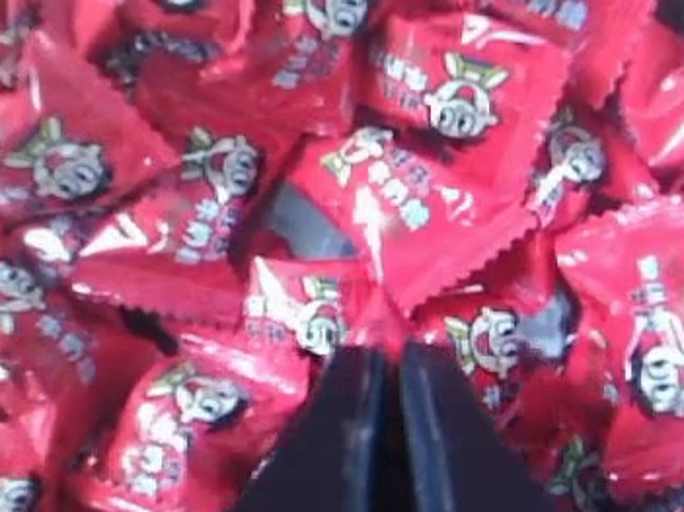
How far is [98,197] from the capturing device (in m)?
0.17

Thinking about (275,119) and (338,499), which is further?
(275,119)

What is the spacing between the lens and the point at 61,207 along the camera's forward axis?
166 mm

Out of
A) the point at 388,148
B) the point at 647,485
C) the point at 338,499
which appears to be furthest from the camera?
the point at 388,148

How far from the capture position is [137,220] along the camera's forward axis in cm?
16.8

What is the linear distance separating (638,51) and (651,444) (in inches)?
2.39

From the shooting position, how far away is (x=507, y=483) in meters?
0.09

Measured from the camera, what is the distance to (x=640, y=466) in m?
0.14

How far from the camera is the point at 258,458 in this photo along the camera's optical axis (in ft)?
0.53

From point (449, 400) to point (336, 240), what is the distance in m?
0.08

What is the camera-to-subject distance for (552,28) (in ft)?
0.49

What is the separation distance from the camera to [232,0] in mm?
152

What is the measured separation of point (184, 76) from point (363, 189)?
37 mm

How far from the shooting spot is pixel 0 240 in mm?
168

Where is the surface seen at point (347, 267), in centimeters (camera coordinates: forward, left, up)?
(16.6, -0.1, -0.2)

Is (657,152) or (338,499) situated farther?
(657,152)

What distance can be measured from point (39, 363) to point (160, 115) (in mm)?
45

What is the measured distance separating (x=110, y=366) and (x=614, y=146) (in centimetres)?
9.2

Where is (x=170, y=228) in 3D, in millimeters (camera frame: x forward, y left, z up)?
(168, 29, 5)

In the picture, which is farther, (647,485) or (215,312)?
(215,312)

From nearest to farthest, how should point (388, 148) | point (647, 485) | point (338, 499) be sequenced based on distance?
point (338, 499), point (647, 485), point (388, 148)

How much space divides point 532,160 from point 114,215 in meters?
0.07

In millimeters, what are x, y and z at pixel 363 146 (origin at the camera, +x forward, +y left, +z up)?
(168, -4, 19)
